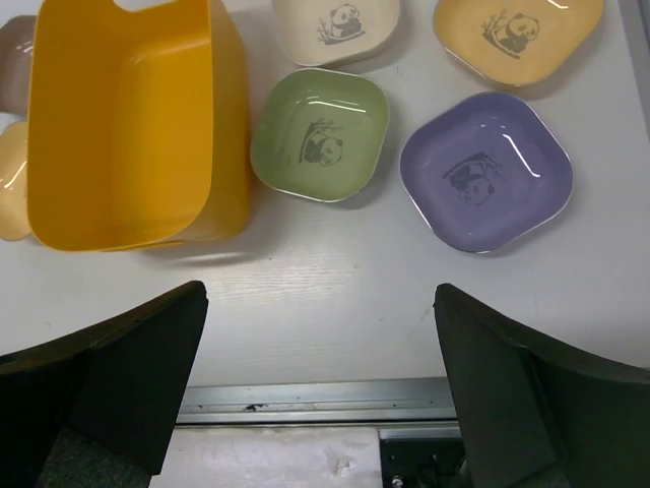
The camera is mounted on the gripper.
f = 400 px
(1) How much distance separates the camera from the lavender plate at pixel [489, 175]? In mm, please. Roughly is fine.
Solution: 413
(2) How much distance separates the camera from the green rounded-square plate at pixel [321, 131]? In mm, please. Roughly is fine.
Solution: 460
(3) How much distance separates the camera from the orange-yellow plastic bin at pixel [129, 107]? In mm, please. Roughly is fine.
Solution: 518
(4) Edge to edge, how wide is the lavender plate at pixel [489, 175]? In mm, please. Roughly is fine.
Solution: 144
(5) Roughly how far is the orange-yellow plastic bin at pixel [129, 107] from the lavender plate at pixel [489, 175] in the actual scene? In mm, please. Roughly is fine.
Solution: 454
